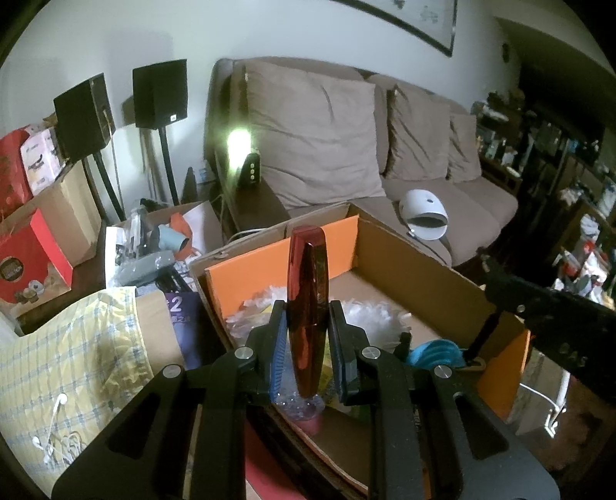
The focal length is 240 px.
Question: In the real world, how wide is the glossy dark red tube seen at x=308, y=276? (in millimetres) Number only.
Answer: 19

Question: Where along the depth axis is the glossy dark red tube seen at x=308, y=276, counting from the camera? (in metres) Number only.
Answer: 0.102

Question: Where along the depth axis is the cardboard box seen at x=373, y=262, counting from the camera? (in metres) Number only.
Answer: 0.360

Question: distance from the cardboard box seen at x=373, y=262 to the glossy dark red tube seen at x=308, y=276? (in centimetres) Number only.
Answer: 27.8

